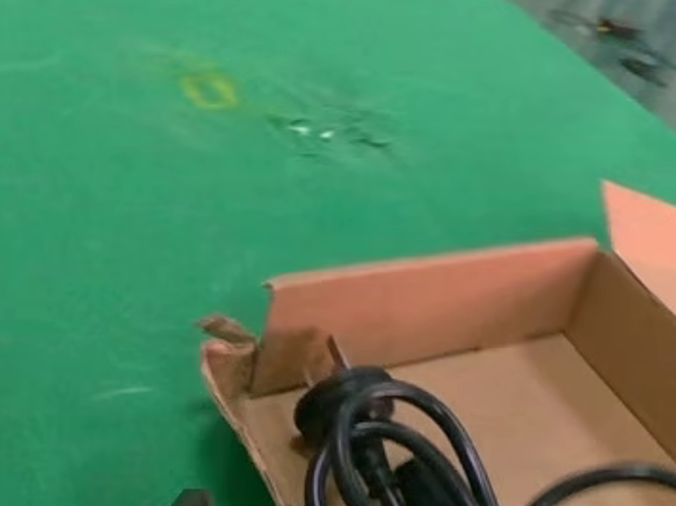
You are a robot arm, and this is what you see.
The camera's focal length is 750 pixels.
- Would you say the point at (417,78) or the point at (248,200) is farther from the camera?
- the point at (417,78)
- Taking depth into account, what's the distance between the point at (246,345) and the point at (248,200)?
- 5.6 inches
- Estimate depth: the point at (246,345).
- 10.4 inches
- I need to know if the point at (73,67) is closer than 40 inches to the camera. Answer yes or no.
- yes
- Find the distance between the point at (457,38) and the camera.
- 26.6 inches
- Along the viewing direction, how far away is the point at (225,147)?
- 16.7 inches
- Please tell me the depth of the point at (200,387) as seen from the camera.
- 11.6 inches
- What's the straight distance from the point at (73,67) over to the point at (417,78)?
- 10.1 inches
